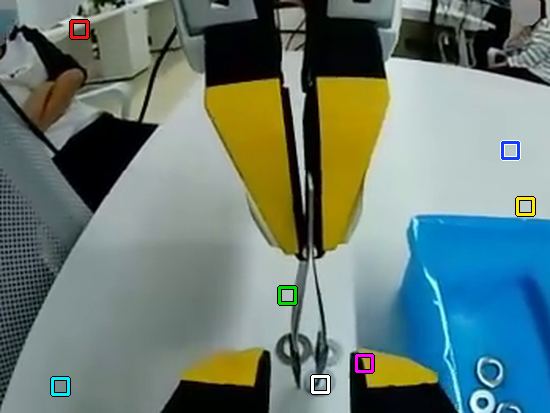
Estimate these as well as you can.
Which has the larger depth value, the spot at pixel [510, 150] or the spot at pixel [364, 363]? spot at pixel [510, 150]
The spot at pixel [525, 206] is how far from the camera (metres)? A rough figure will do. 0.24
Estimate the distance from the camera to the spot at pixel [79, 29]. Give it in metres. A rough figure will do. 2.14
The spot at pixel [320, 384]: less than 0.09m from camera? No
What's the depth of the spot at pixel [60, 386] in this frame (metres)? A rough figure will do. 0.14
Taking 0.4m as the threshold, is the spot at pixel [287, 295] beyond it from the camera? No
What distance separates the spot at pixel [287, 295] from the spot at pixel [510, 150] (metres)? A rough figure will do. 0.32
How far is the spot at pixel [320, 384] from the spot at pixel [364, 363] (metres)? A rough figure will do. 0.07
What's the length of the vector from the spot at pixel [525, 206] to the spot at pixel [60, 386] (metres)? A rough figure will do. 0.39
